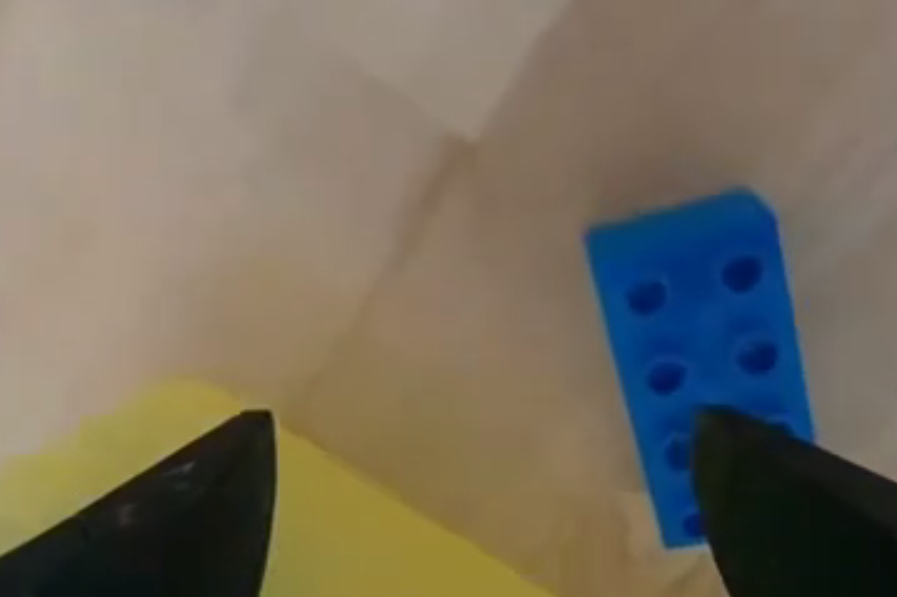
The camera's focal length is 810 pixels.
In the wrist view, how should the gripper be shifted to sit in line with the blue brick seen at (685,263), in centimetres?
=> right 3.8 cm; up 1.6 cm
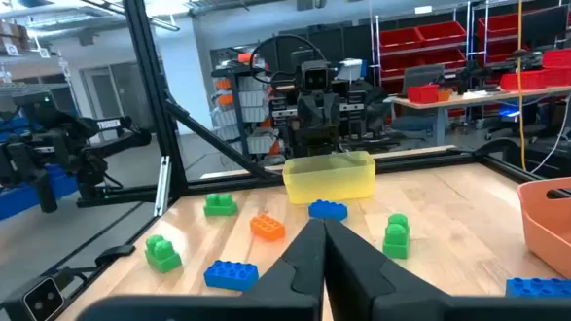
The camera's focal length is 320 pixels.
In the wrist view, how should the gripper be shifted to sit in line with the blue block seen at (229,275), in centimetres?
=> left 8.8 cm; down 19.9 cm
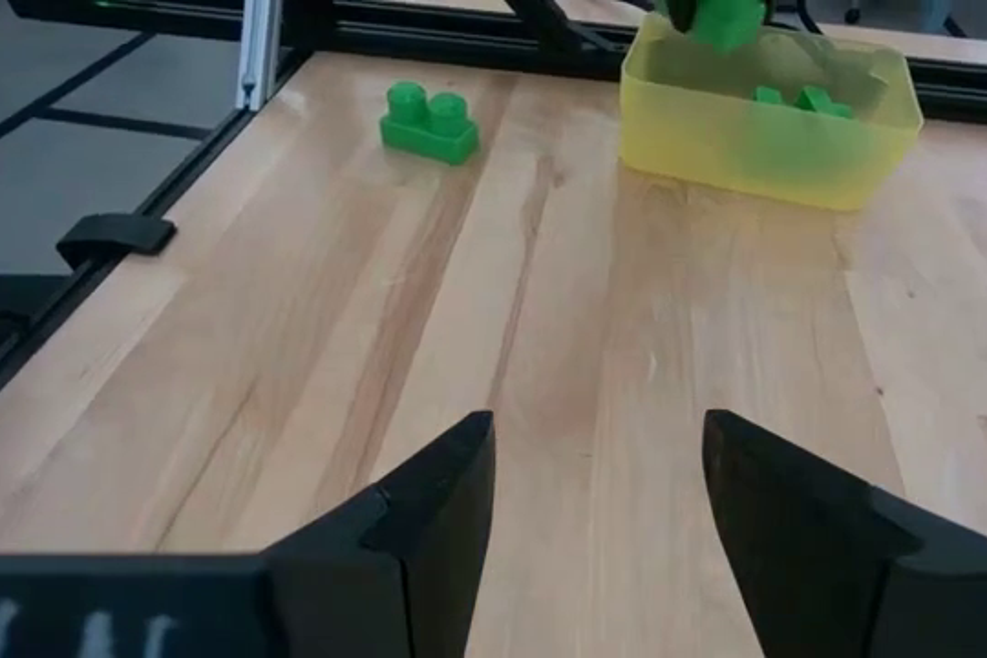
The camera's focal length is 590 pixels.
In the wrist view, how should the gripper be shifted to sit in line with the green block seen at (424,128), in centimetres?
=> left 9.0 cm; up 4.4 cm
